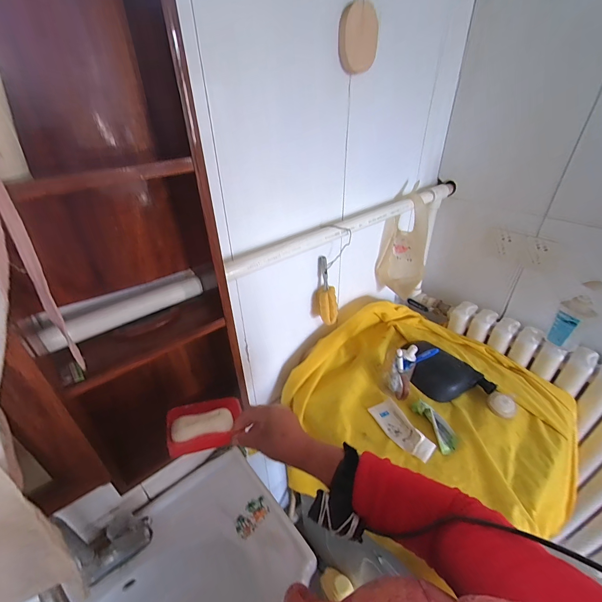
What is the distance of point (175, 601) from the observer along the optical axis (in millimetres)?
634

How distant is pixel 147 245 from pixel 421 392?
2.246 feet

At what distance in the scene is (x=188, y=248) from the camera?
19.51 inches

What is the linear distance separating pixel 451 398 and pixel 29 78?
35.81 inches

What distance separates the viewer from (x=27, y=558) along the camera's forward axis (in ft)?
1.04

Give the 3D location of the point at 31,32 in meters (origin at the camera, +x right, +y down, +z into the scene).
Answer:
(-0.270, -0.269, 0.308)

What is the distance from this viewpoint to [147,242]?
0.46 meters

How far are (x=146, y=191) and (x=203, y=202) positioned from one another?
107mm

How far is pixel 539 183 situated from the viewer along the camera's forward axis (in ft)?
2.58

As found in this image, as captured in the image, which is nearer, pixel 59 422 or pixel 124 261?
pixel 59 422

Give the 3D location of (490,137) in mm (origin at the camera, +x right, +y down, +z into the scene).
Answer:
(575, -497, 932)

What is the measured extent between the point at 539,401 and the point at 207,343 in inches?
31.38

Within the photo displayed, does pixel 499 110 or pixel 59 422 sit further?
pixel 499 110

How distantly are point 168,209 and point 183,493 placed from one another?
2.105ft

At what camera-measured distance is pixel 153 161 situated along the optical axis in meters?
0.42

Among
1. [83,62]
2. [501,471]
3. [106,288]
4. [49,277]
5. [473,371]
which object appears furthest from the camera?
[473,371]

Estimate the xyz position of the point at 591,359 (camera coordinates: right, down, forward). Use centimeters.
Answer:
(71.5, 14.4, 75.6)

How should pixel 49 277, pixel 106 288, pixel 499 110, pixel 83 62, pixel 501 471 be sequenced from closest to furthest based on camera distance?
pixel 83 62
pixel 49 277
pixel 106 288
pixel 501 471
pixel 499 110

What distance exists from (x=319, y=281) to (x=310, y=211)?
0.567 feet

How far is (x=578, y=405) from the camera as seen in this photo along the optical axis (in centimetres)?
79.4

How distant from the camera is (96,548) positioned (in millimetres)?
597

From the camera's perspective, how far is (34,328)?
1.229ft

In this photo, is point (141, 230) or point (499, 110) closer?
point (141, 230)
